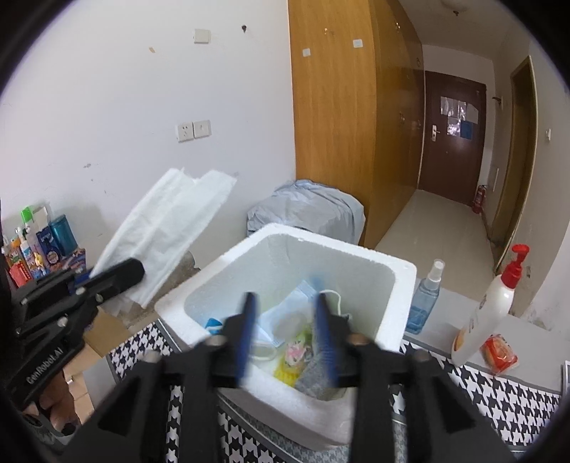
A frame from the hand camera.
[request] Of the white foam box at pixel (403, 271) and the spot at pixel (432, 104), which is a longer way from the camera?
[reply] The spot at pixel (432, 104)
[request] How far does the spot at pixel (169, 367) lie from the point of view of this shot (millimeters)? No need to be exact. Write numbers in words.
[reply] Sixty-five millimetres
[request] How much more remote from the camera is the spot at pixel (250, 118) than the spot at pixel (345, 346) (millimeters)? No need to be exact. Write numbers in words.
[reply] One thousand fourteen millimetres
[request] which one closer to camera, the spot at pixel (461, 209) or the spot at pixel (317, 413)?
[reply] The spot at pixel (317, 413)
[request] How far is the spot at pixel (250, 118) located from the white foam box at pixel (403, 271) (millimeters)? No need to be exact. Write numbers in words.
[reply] One thousand two hundred nine millimetres
